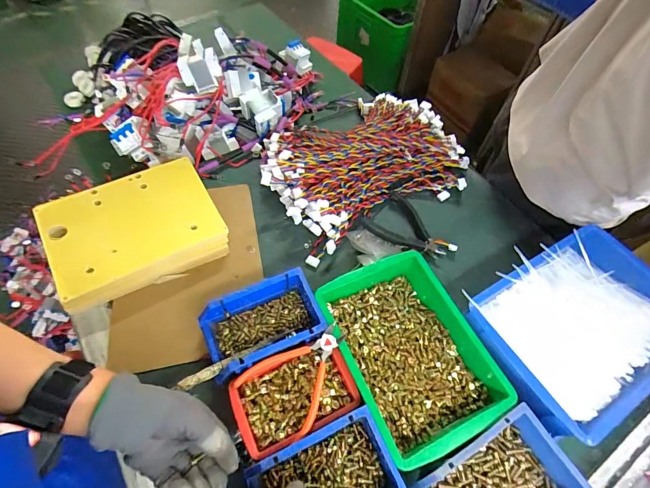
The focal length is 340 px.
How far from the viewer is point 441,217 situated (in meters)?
0.67

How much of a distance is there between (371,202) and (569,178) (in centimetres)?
31.9

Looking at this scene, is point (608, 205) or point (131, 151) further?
point (131, 151)

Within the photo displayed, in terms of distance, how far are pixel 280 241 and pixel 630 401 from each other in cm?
52.8

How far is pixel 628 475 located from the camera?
47.1 cm

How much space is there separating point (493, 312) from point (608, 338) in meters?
0.15

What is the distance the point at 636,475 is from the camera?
470mm

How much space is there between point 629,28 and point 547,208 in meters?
0.28

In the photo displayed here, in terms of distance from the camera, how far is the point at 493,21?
61.90 inches

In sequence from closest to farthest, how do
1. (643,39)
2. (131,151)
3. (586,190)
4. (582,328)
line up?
(643,39) → (582,328) → (586,190) → (131,151)

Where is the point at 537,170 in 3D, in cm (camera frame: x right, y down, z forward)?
(36.5, -12.6, 59.4)

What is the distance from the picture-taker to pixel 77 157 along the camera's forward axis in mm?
769

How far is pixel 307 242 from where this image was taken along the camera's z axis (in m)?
0.61

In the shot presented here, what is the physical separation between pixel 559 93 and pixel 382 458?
57.0 cm

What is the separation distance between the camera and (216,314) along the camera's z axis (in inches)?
19.46

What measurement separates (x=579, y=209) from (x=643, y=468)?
0.38 m

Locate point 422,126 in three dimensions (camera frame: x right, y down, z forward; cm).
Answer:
(19.5, -23.5, 68.8)

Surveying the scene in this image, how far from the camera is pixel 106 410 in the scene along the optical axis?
0.32 m

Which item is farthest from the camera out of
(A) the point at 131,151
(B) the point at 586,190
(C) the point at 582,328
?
(A) the point at 131,151

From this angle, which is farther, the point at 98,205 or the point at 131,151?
the point at 131,151

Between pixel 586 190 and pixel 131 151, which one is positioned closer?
pixel 586 190

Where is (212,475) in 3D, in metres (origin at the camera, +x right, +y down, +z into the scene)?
(-0.116, 0.239, 0.357)

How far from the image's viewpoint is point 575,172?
0.54 metres
